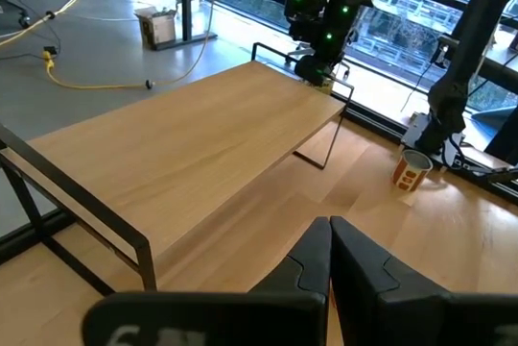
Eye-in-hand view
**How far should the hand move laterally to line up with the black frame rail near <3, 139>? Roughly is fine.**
27 centimeters left

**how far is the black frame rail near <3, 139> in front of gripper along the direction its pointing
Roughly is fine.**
16 centimeters

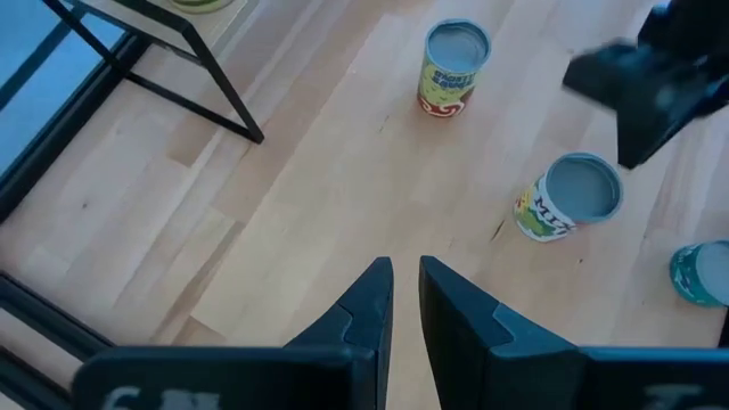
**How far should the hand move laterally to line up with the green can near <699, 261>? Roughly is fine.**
30 centimeters right

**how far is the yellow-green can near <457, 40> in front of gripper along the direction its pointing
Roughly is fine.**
30 centimeters

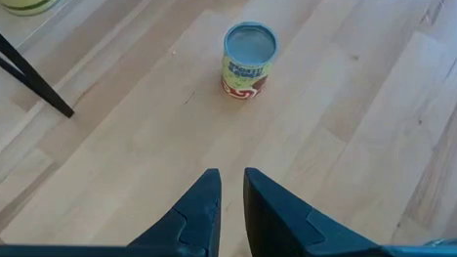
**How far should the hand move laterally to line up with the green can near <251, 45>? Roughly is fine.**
5 centimeters right

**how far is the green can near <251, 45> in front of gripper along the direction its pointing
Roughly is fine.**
29 centimeters

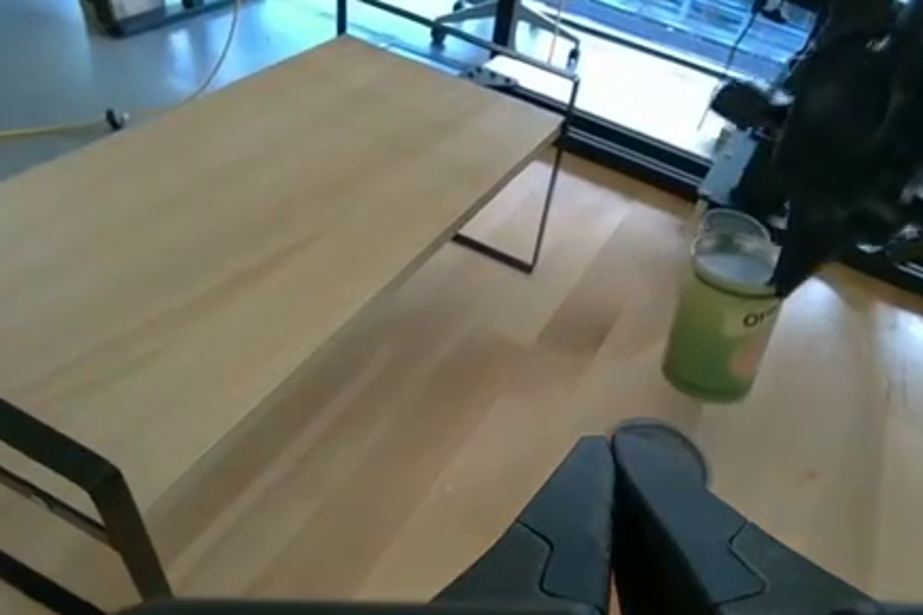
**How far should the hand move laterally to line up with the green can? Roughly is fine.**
12 centimeters right

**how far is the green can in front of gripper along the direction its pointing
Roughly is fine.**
35 centimeters

